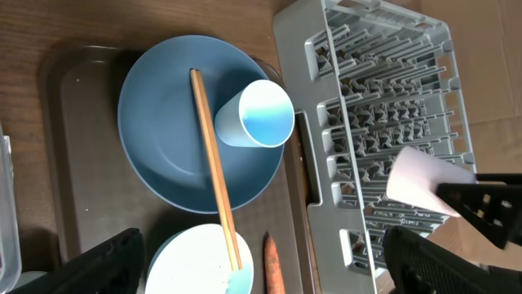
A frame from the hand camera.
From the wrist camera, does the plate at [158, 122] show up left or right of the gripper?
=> Left.
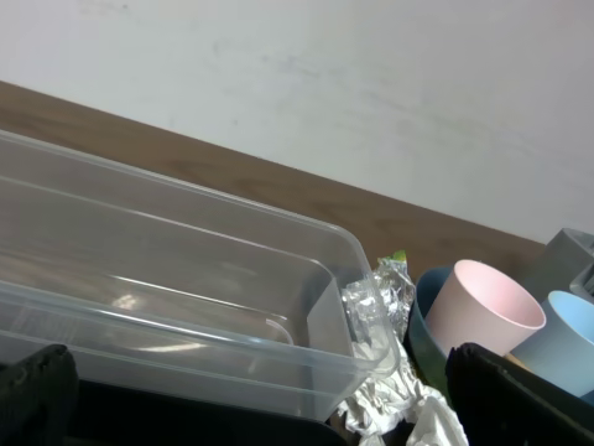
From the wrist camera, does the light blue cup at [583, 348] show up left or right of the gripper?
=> Right.
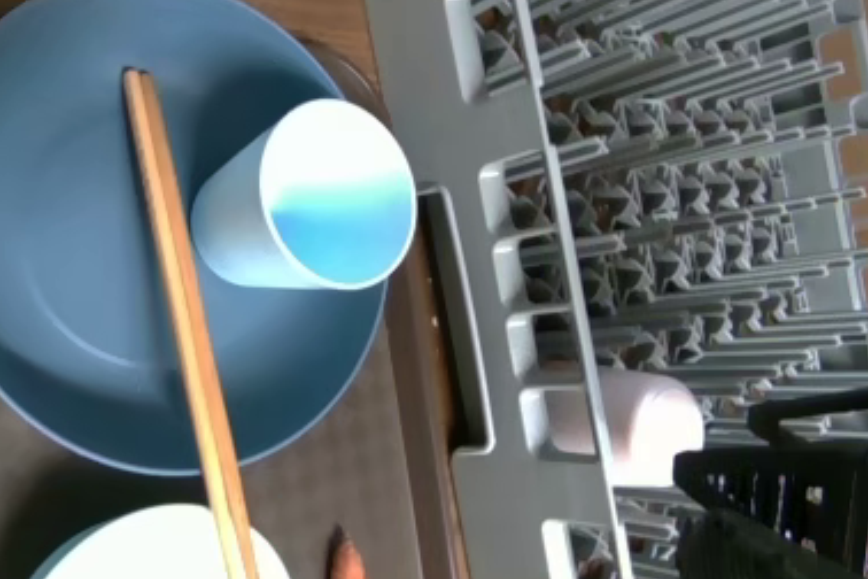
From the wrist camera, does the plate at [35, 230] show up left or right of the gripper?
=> Left.
